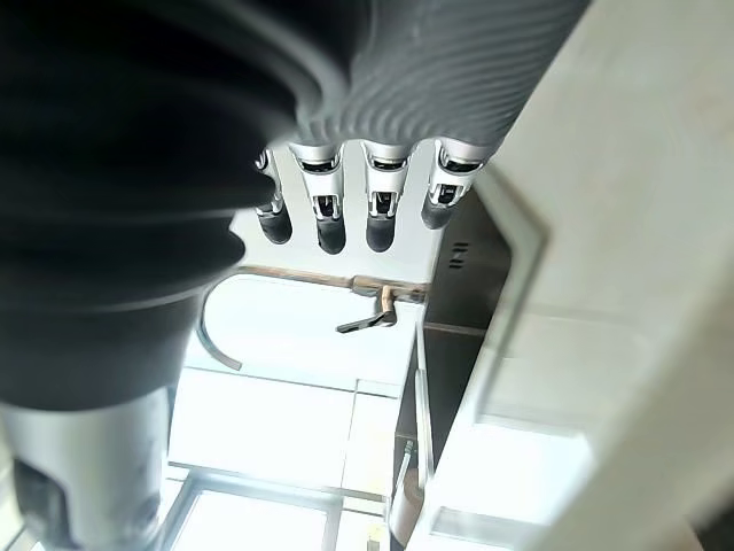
Prompt: Tell which is farther away: pixel 665,33 or pixel 193,303.
Response: pixel 665,33

Prompt: Need depth of pixel 606,44 from the camera. In m, please. Digits only.
Response: 0.186

Prompt: is the camera less than 0.1 meters away from pixel 45,459
Response: yes

Prompt: nearer the camera? pixel 637,379 or pixel 518,30
Response: pixel 518,30

Prompt: Find the depth of pixel 314,110. In m, please. Digits only.
Response: 0.069

